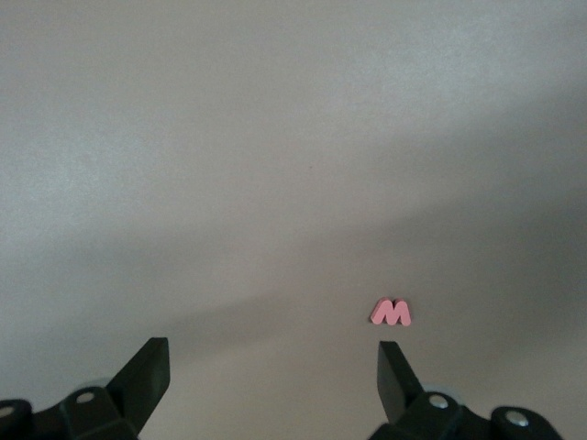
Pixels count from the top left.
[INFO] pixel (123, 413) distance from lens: 11.4 cm
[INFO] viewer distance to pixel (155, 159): 29.7 cm
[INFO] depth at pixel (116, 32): 27.8 cm
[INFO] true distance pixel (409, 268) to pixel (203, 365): 21.3 cm
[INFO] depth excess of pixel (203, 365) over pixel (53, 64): 5.3 cm
